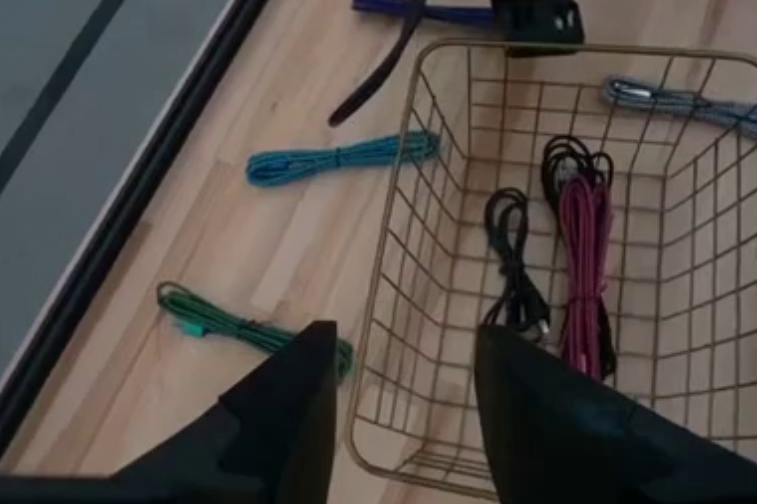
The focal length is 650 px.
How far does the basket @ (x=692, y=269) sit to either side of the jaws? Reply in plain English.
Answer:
Measured left/right from the fingertips, the basket @ (x=692, y=269) sits 235 mm right.
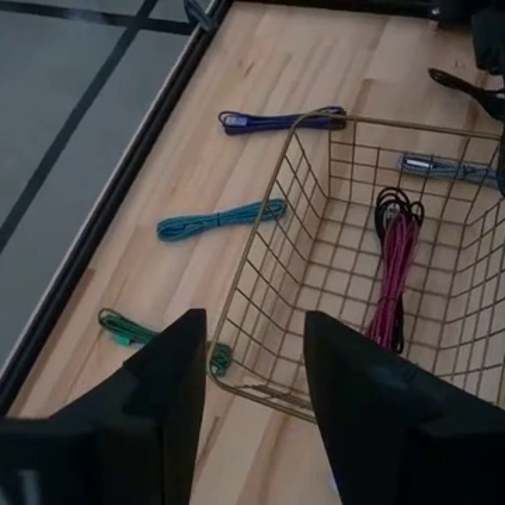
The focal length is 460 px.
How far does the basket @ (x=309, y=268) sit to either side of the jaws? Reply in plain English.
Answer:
Measured left/right from the fingertips, the basket @ (x=309, y=268) sits 91 mm right.
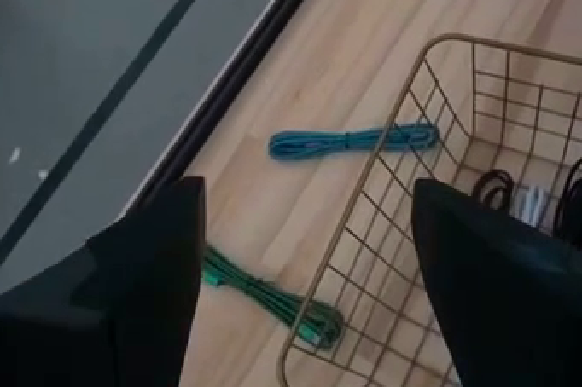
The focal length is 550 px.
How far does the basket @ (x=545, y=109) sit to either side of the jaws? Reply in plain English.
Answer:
Measured left/right from the fingertips, the basket @ (x=545, y=109) sits 231 mm right.
